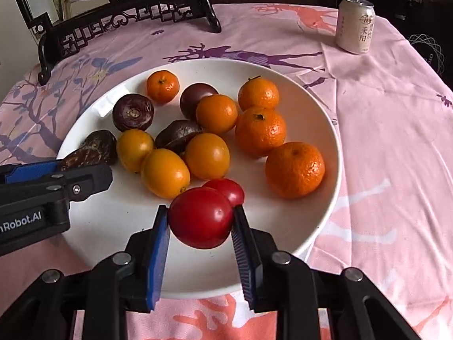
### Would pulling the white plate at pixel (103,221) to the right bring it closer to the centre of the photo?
yes

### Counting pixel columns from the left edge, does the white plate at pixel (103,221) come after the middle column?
no

